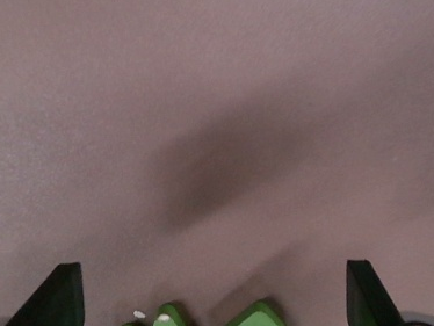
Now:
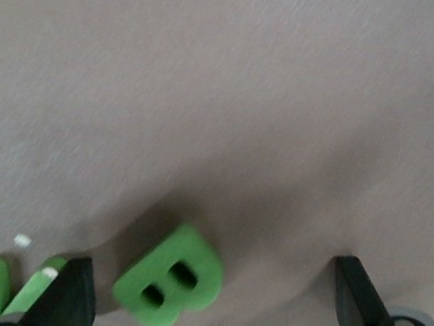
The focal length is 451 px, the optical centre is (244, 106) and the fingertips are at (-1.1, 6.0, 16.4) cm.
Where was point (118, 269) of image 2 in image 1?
out of view
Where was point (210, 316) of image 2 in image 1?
out of view
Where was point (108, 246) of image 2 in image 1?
[204, 318]
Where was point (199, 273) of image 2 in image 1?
out of view
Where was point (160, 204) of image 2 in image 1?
[242, 288]
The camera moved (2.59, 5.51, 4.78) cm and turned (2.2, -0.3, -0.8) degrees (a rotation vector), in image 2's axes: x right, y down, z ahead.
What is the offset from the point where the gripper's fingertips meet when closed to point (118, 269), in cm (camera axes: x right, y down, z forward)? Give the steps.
In image 1: out of view, so can't triangulate
Depth by eye: about 14.7 cm
Right of the camera = (x - centre x) * depth / focal length = (118 - 244) * 14.7 / 451 = -4.1 cm
Down from the camera = (y - centre y) * depth / focal length = (269 - 106) * 14.7 / 451 = 5.3 cm
From the fingertips = (right, down, depth) - fingertips = (-4.1, 5.3, 14.7) - (-1.1, 6.0, 16.4) = (-3.0, -0.7, -1.7) cm
Would closing now pinch that exact spot? maybe
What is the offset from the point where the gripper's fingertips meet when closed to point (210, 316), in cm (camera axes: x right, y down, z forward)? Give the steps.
In image 1: out of view, so can't triangulate
Depth by eye: about 14.9 cm
Right of the camera = (x - centre x) * depth / focal length = (210 - 244) * 14.9 / 451 = -1.1 cm
Down from the camera = (y - centre y) * depth / focal length = (316 - 106) * 14.9 / 451 = 6.9 cm
From the fingertips = (right, down, depth) - fingertips = (-1.1, 6.9, 14.9) - (-1.1, 6.0, 16.4) = (0.0, 0.9, -1.5) cm
Would closing now pinch that exact spot? yes
